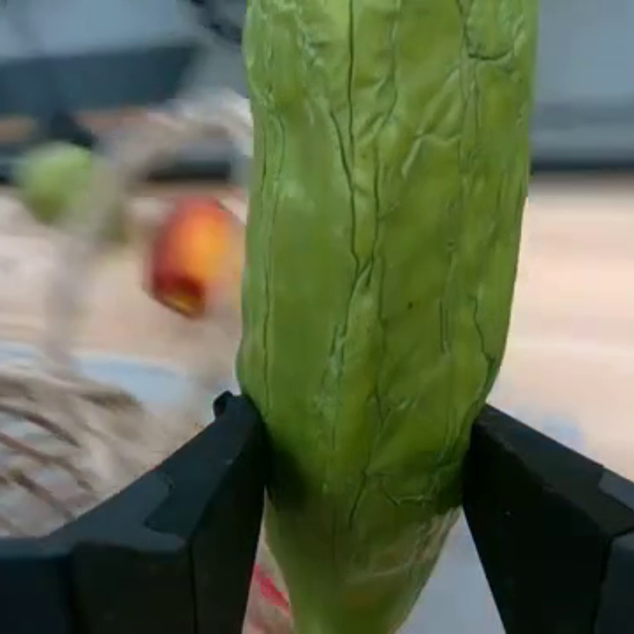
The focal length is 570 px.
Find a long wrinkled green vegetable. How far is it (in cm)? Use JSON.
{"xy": [381, 229], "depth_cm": 7.5}
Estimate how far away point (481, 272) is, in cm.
8.2
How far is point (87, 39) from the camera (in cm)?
244.0
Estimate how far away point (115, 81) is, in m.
2.200
